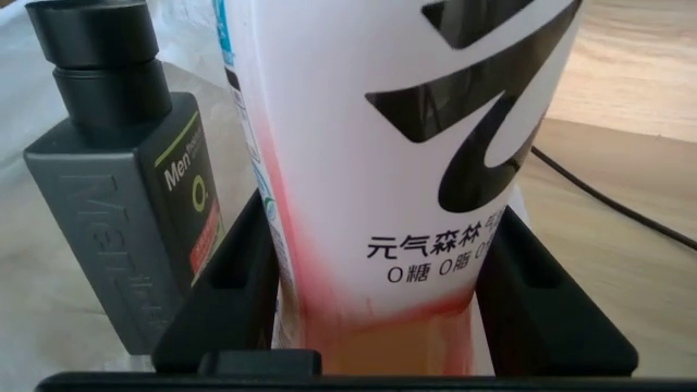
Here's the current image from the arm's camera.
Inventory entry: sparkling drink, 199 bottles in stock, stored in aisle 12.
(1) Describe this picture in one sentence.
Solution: Black gripper fingers are around a white and pink drink bottle with Chinese writing, with a dark squarish bottle to its left and a light wooden surface and a black cable to its right.
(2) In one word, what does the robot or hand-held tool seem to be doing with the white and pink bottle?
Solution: Grasping
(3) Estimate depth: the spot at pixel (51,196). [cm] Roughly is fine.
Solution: roughly 11cm
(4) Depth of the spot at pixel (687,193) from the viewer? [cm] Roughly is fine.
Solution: roughly 29cm
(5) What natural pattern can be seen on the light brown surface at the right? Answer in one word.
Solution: Woodgrain
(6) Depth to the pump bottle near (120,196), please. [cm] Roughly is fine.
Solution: roughly 11cm
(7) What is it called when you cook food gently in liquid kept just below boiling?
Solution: Simmering
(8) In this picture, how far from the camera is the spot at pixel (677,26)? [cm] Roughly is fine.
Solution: roughly 33cm
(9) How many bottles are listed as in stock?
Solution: 199 bottles
